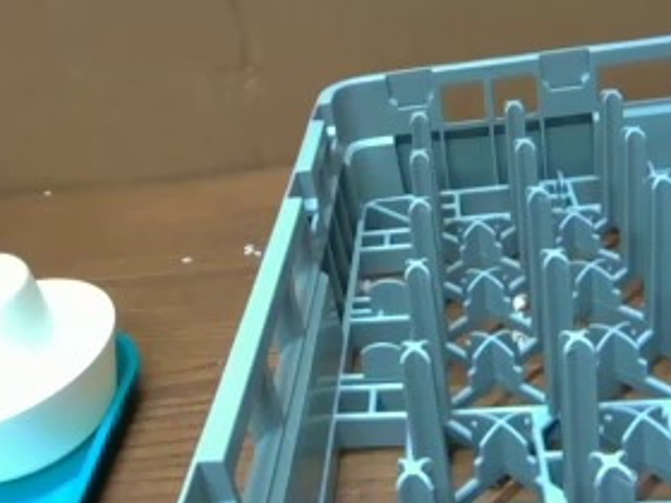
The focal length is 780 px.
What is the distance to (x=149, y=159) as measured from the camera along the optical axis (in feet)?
2.20

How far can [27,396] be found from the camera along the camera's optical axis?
34.7 centimetres

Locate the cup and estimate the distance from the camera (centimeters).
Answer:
[10,362], 34.6 centimeters

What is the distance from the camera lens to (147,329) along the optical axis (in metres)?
0.47

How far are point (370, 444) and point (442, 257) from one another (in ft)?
0.46

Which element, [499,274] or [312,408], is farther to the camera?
[499,274]

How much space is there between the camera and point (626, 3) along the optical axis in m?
0.56

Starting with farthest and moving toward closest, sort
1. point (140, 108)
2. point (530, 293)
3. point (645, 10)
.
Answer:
point (140, 108) → point (645, 10) → point (530, 293)

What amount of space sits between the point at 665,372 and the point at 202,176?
16.45 inches

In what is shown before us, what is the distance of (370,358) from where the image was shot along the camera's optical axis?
0.39 metres

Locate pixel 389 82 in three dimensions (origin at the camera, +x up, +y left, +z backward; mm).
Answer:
(109, -34, -492)

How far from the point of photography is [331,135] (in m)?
0.46

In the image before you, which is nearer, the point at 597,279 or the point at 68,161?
the point at 597,279

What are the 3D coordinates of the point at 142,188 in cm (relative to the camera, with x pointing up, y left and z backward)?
(5.6, 16.8, -66.8)

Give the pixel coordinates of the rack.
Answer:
(636, 305)

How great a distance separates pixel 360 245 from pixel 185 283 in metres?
0.12

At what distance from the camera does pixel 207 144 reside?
0.66m

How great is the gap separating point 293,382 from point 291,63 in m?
0.36

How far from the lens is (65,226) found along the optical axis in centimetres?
62.6
